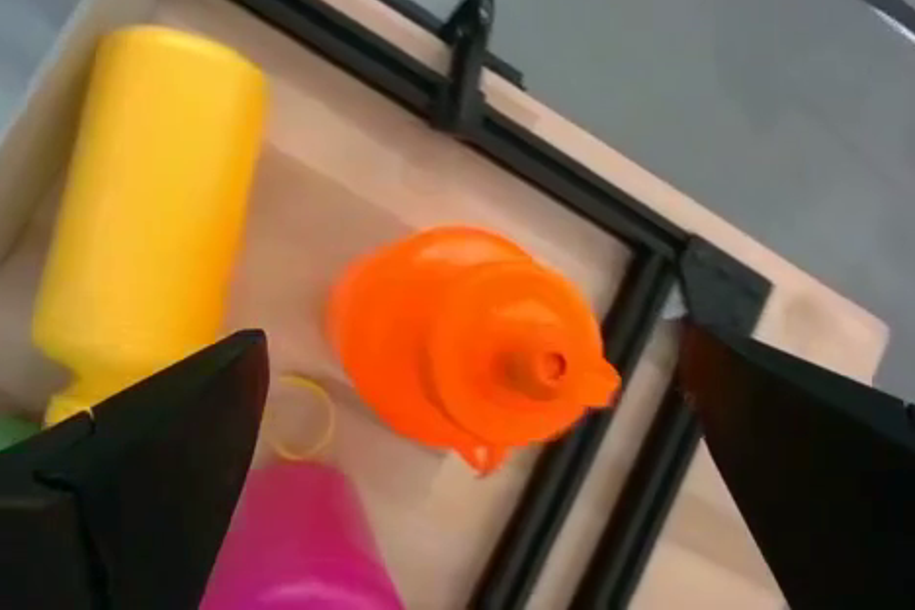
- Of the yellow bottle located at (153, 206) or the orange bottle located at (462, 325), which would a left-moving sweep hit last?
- the yellow bottle
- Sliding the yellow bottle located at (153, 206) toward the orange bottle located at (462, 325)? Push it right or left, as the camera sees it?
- right
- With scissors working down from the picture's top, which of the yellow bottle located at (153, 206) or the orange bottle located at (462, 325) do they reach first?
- the yellow bottle
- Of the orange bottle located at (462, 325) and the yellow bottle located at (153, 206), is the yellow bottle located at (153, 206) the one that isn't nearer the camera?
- yes
